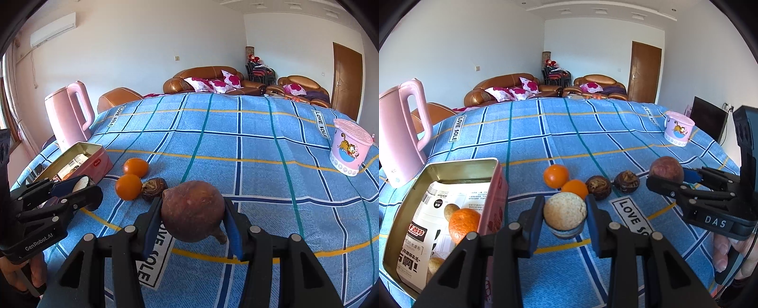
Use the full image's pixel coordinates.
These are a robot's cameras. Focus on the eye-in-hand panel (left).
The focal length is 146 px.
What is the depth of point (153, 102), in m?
0.41
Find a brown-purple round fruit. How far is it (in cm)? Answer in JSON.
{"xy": [193, 217], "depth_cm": 8.6}
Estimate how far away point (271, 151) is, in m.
0.23
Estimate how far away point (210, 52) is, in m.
2.54
